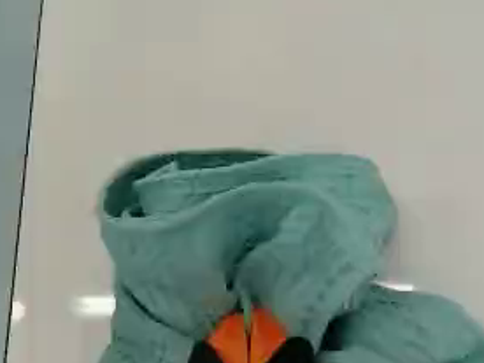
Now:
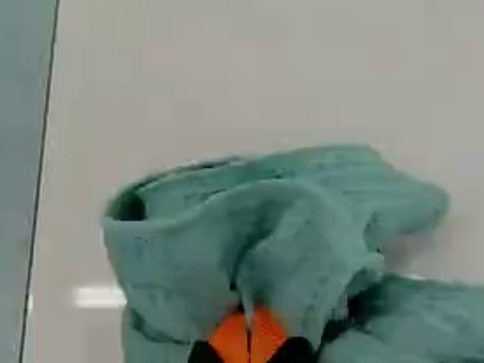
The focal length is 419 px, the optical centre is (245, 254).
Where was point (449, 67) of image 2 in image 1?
[438, 79]
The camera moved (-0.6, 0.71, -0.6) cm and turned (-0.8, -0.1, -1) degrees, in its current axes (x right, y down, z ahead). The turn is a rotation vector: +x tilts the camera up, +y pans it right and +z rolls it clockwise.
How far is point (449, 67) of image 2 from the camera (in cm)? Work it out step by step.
Same point in image 1: (438, 79)
Lens distortion: small
Without the rotation = (438, 79) rotated by (0.8, 0.1, 1) degrees = (443, 75)
Shift in y = 75 - 67 = 8 px, too small to triangulate
Depth by eye ≈ 21.9 cm
